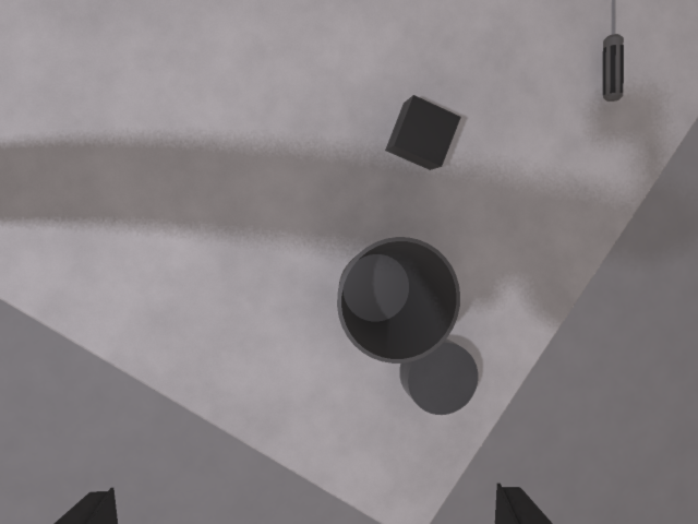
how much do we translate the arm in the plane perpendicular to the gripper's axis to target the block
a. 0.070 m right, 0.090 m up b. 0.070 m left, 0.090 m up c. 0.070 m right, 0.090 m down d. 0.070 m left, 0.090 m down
a. 0.070 m right, 0.090 m up
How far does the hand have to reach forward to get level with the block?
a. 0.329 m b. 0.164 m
a. 0.329 m
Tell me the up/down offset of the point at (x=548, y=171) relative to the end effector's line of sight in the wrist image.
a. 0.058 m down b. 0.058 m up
b. 0.058 m up
